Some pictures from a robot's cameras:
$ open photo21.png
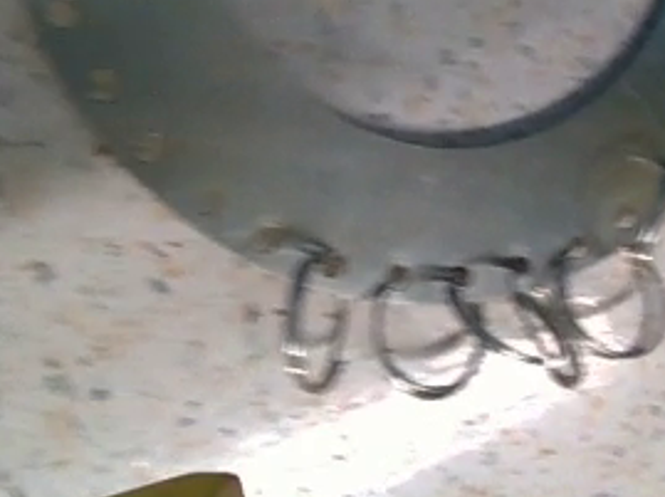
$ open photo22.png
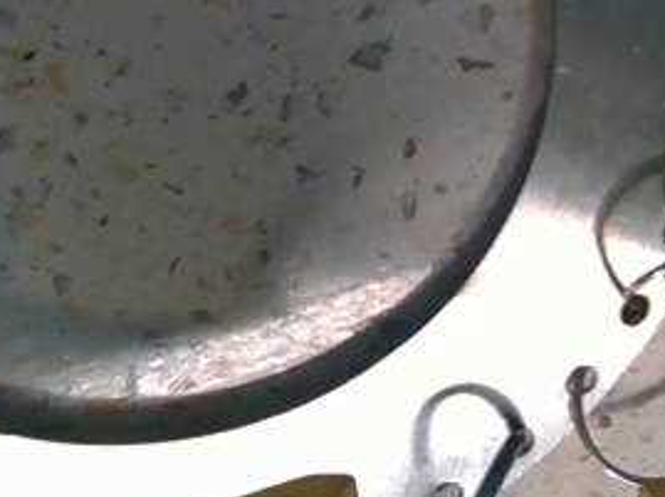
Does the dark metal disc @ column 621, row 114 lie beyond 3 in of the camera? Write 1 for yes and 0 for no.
1
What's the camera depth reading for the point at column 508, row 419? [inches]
5.0
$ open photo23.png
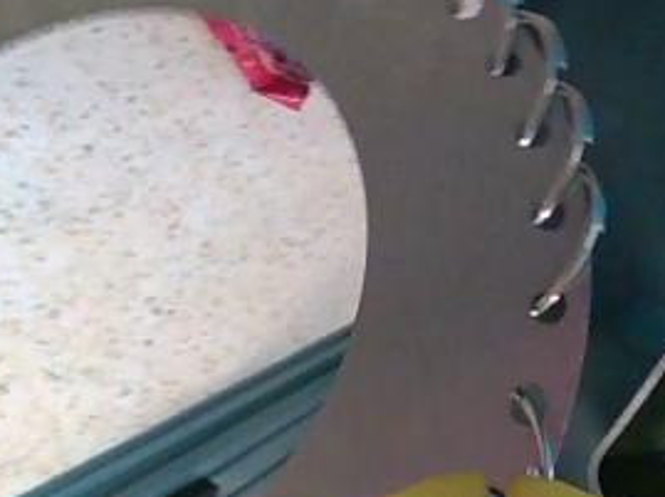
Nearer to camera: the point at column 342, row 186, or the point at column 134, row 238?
point at column 134, row 238
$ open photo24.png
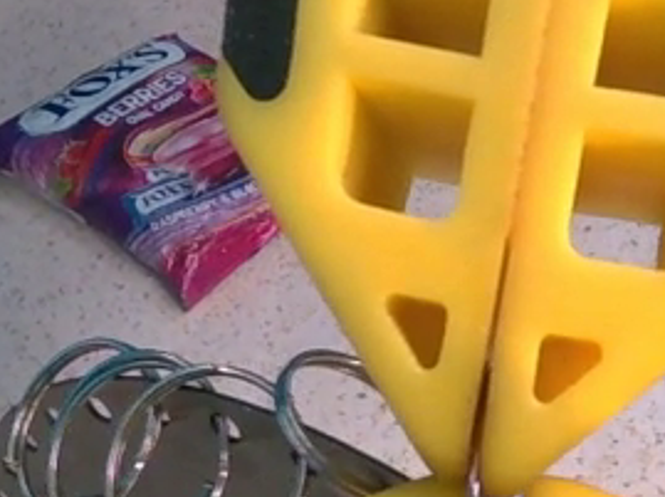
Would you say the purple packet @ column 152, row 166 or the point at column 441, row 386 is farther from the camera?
purple packet @ column 152, row 166
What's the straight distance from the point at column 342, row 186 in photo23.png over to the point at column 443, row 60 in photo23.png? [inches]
14.6
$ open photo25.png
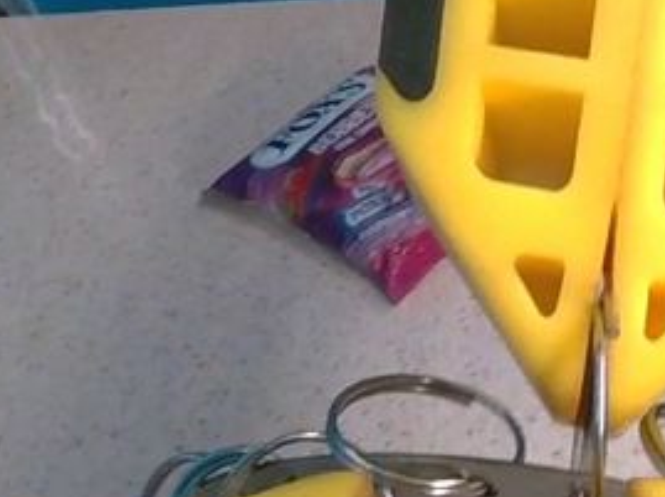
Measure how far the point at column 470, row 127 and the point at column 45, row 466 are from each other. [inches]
17.1
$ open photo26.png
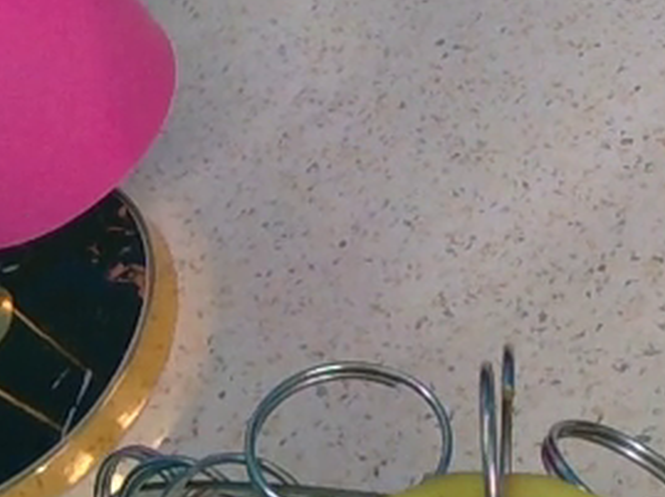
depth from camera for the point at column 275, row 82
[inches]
18.0
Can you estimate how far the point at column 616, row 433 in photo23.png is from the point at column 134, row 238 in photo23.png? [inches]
9.8
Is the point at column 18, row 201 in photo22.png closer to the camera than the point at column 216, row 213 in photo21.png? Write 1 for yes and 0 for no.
1
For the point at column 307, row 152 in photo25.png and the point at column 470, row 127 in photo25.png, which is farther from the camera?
point at column 307, row 152 in photo25.png
